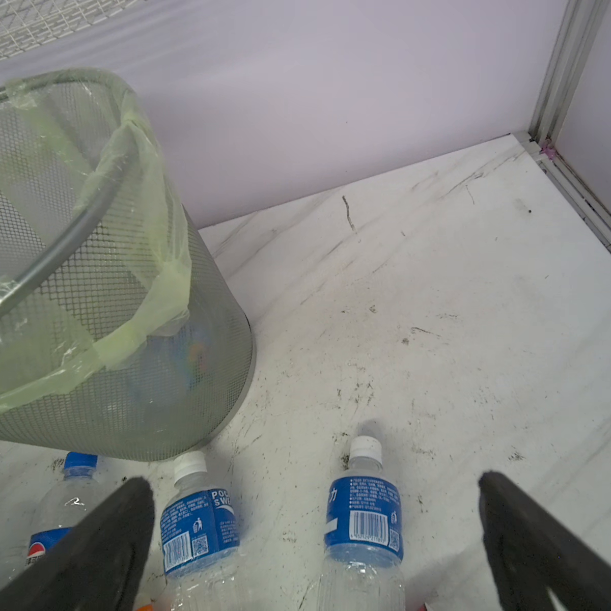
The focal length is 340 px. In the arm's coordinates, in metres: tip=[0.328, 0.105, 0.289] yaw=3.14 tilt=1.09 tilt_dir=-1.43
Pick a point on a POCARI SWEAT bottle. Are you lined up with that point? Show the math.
POCARI SWEAT bottle: pixel (362, 533)
Where the gripper would land if it went straight down: (378, 526)
Error right in the image ≈ -0.011 m
Error up in the image ≈ -0.004 m
Image right, in the arm's axes = (cos(yaw), sin(yaw)) = (cos(3.14), sin(3.14)) = (-1.000, 0.002)
Image up, in the arm's axes = (-sin(yaw), cos(yaw)) = (-0.002, -1.000)
Move = error right × image right + error up × image up = -0.011 × (-1.000, 0.002) + (-0.004) × (-0.002, -1.000) = (0.011, 0.004) m
Goal = tip + move = (0.328, 0.105) + (0.011, 0.004) = (0.339, 0.109) m
Distance to move = √(0.011² + 0.004²) = 0.012 m
Lined up (within 0.02 m)? 0.012 < 0.02, so yes
